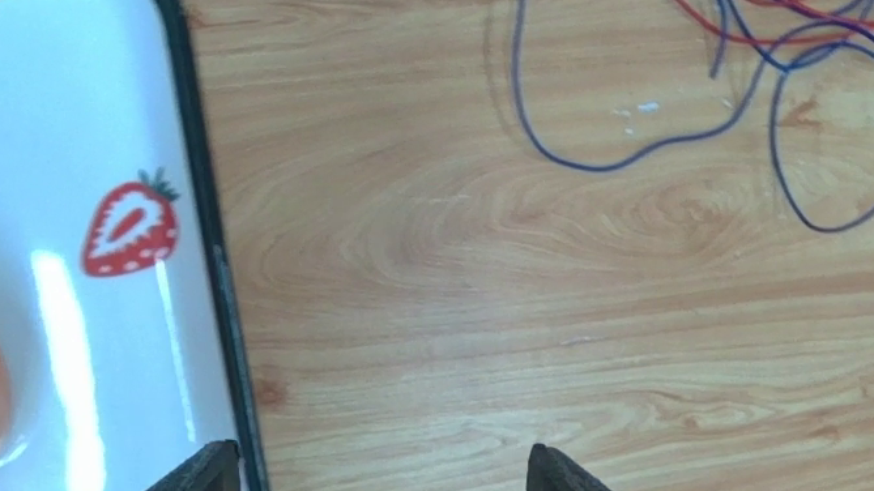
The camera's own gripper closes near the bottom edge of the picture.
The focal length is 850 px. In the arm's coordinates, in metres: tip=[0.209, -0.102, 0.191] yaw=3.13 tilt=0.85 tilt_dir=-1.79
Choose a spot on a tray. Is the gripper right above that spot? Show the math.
Tray: pixel (203, 276)
Going straight down, the gripper lands at: (276, 387)
Offset right in the image ≈ -0.027 m
Offset up in the image ≈ 0.043 m
Image right, in the arm's axes = (cos(yaw), sin(yaw)) = (cos(3.13), sin(3.13)) = (-1.000, 0.012)
Image up, in the arm's axes = (-sin(yaw), cos(yaw)) = (-0.012, -1.000)
Move = offset right · image right + offset up · image up = -0.027 · (-1.000, 0.012) + 0.043 · (-0.012, -1.000) = (0.026, -0.043) m
Goal = tip + move = (0.209, -0.102) + (0.026, -0.043) = (0.235, -0.145) m
Distance to move = √(0.026² + (-0.043)²) = 0.050 m
Lined up (within 0.02 m)? 0.050 ≥ 0.02, so no
